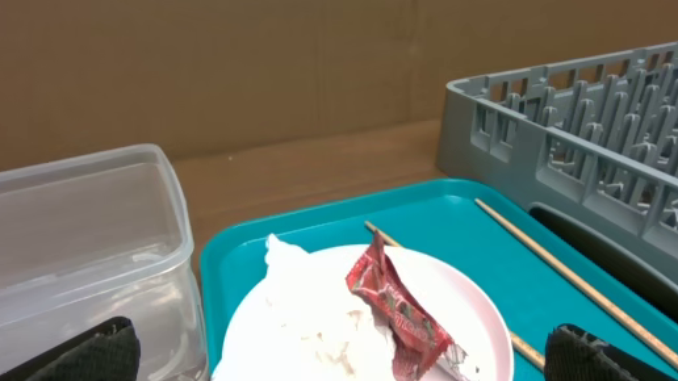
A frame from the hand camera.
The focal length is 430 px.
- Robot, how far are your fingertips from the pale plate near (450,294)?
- Estimated at 24.1 cm.
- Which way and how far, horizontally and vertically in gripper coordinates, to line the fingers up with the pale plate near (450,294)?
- To center the pale plate near (450,294) on the tool axis, the gripper moves 8.0 cm right and 13.8 cm down.
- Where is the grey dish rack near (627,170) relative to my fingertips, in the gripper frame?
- It's 21.0 cm right, 5.2 cm down and 21.8 cm forward.
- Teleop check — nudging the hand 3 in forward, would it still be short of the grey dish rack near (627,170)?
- Yes
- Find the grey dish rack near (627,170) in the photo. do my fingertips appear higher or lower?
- The fingertips are lower in the photo.
